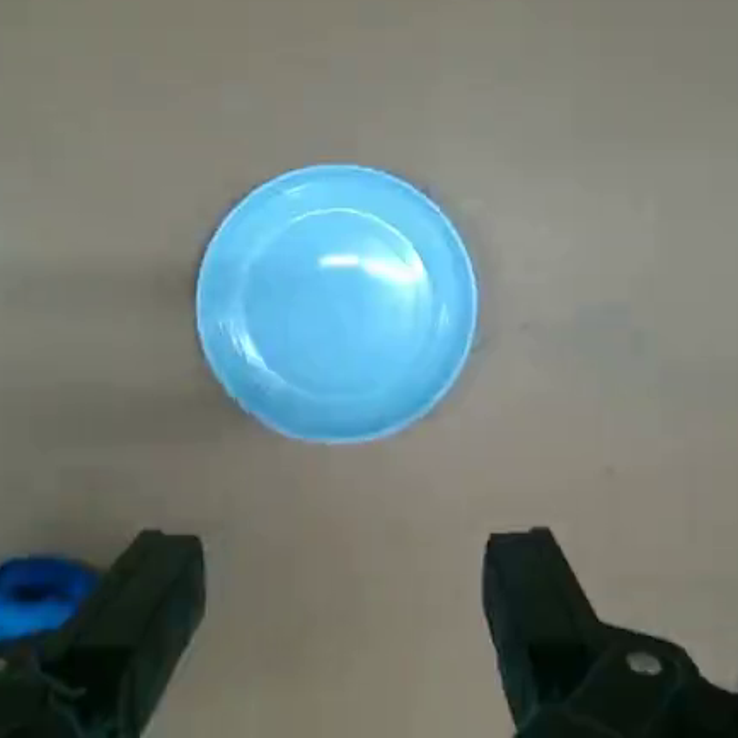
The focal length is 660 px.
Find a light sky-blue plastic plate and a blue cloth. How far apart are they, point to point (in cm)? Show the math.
Light sky-blue plastic plate: at (338, 285), depth ≈ 48.6 cm
Blue cloth: at (34, 592), depth ≈ 46.0 cm
Difference in the image plane ≈ 30.4 cm
Depth difference = 48.6 - 46.0 = 2.6 cm
Distance = sqrt(difference in the image plane^2 + depth difference^2) = sqrt(30.4^2 + 2.6^2) = 30.5 cm
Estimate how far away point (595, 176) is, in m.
0.499
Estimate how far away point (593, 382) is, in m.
0.517
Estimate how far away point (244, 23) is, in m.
0.465
